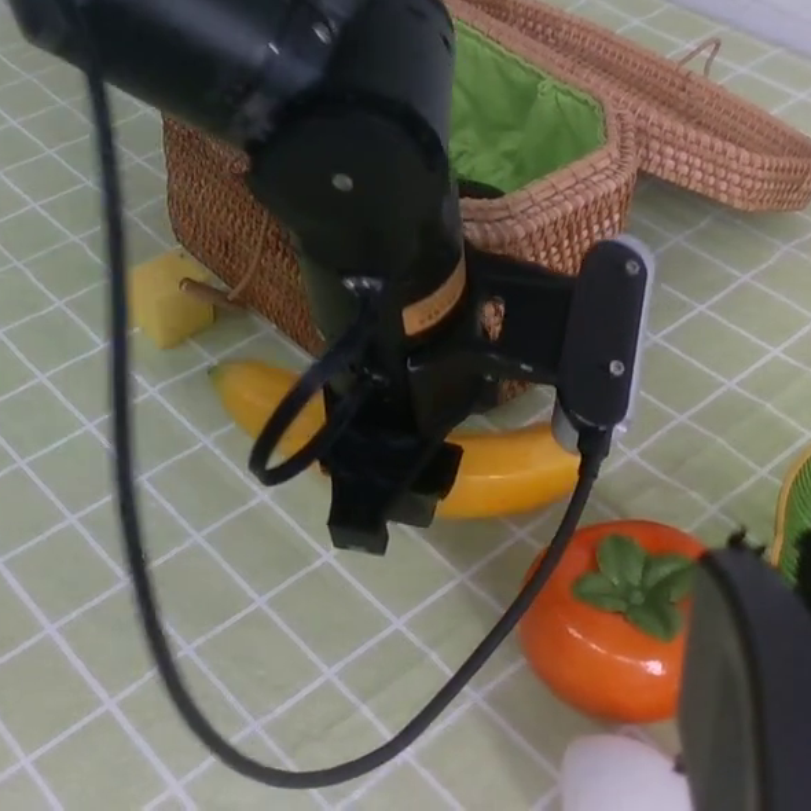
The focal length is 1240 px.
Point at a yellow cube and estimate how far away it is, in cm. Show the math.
Position in the image: (171, 314)
Edges: (152, 258), (189, 336)
Apparent size = √((189 − 152)² + (336 − 258)²) = 86 px
Physical size ≈ 4.7 cm
Depth = focal length × physical size / apparent size = 1240 × 4.7 / 86 = 67.8 cm
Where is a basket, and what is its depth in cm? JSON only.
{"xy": [689, 135], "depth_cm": 64.4}
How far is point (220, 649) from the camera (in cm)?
54.0
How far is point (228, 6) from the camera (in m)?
0.343
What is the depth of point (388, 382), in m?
0.445
